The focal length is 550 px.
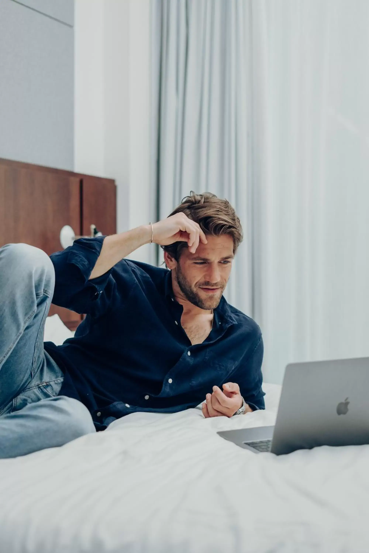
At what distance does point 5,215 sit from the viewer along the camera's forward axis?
2.45m

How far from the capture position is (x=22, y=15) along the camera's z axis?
267 cm

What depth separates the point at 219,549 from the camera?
75 centimetres

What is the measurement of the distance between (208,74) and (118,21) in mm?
671

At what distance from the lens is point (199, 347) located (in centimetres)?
170

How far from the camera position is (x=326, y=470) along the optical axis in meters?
0.93

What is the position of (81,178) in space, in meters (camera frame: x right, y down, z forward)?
(-0.54, -0.51, 2.86)

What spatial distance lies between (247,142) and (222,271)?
144cm

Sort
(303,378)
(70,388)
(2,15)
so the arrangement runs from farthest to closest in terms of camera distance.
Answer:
(2,15) > (70,388) > (303,378)

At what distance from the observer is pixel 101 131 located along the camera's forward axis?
332cm

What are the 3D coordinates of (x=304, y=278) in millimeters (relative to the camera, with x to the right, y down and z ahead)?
(606, 11, 2762)

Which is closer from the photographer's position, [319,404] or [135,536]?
[135,536]

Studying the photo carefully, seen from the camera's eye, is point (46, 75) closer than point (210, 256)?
No

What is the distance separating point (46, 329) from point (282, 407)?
4.36 ft

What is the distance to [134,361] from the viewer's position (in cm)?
165

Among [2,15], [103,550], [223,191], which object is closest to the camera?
[103,550]

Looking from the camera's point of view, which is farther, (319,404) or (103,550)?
(319,404)

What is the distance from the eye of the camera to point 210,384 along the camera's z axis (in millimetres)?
1695

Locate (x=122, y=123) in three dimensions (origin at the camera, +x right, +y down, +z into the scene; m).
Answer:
(-0.37, -0.91, 3.27)

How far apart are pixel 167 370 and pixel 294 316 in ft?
4.25

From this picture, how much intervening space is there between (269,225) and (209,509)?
2.20 m

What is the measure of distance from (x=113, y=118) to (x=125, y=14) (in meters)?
0.62

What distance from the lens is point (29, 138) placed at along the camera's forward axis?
2.76 meters
